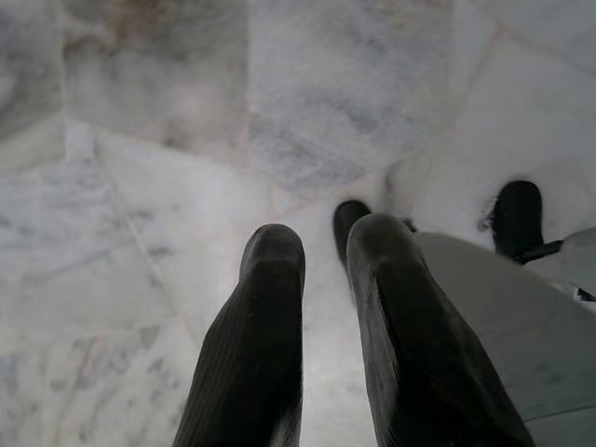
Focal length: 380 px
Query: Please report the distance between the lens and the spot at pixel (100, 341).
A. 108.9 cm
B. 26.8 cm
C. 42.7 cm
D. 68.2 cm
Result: D.
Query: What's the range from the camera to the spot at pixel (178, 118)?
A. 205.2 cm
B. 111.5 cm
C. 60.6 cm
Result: C.
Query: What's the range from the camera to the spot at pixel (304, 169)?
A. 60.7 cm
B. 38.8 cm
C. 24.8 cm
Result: A.
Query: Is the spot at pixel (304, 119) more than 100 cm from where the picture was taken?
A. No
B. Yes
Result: A.
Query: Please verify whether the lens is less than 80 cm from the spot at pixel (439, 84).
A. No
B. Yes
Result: B.
